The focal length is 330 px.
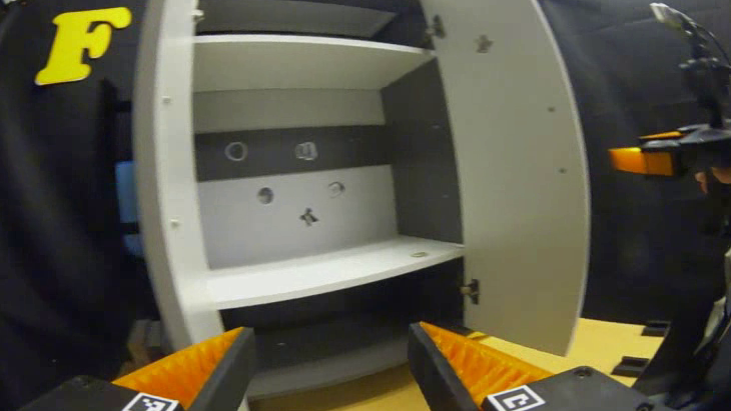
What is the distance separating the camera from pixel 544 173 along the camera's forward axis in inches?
17.04

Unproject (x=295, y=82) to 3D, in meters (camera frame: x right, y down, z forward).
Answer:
(-0.158, -0.326, 0.683)

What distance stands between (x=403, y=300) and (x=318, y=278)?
1.363ft

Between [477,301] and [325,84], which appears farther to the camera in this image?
[325,84]

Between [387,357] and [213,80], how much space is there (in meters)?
0.733

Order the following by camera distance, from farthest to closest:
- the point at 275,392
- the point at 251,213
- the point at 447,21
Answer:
the point at 251,213, the point at 447,21, the point at 275,392

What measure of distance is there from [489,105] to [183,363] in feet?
1.837

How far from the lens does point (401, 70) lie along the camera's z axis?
685 millimetres

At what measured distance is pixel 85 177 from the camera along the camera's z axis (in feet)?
1.842

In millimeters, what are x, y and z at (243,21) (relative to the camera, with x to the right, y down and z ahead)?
(-272, -484, 588)

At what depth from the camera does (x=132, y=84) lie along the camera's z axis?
2.004 feet

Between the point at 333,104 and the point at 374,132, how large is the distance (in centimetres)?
13.6

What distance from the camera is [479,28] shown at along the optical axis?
46.3cm

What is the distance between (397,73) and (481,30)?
0.911 feet

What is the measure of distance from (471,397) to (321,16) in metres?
0.809

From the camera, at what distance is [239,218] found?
680 mm

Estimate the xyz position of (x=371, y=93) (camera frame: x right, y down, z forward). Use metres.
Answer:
(0.020, -0.343, 0.820)

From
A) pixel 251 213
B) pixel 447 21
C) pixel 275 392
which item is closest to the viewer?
pixel 275 392

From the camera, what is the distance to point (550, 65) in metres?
0.368

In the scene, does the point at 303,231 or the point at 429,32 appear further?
the point at 303,231

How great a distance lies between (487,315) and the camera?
579 millimetres

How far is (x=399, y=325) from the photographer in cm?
69.5

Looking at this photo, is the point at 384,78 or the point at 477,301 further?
the point at 384,78
